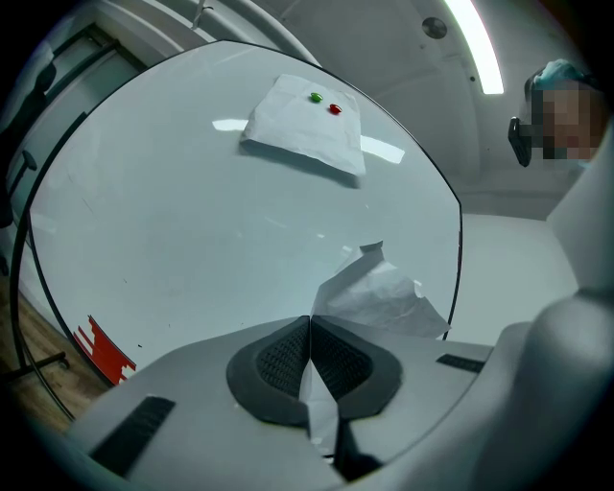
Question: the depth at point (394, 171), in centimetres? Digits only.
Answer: 27.7

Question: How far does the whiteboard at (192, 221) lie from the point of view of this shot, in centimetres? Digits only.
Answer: 14.2

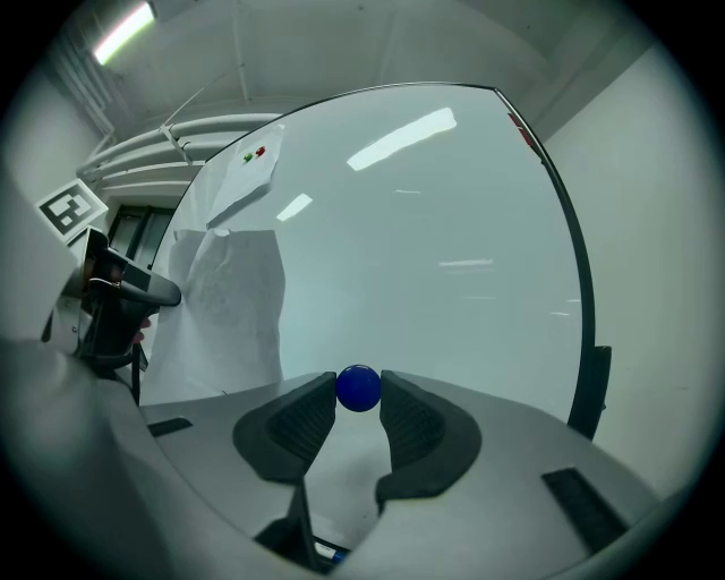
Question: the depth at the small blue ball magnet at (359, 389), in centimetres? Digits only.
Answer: 9.5

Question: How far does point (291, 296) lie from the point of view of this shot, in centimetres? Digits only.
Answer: 18.1

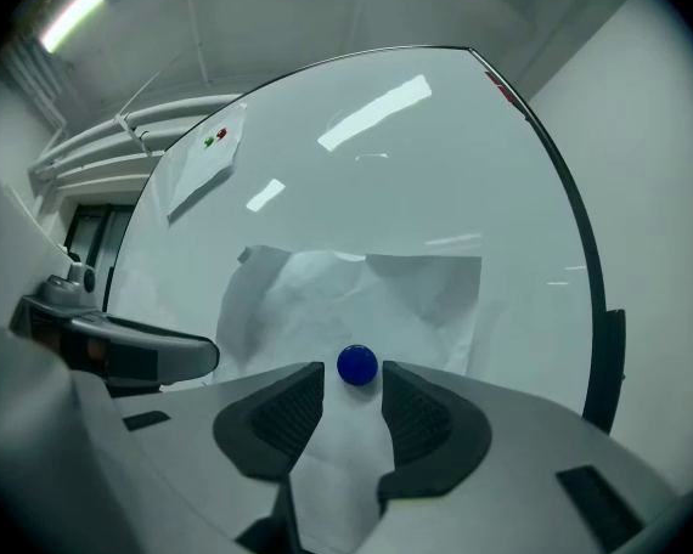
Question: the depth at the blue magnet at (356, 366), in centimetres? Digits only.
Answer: 12.2

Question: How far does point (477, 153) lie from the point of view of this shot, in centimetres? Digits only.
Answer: 14.0

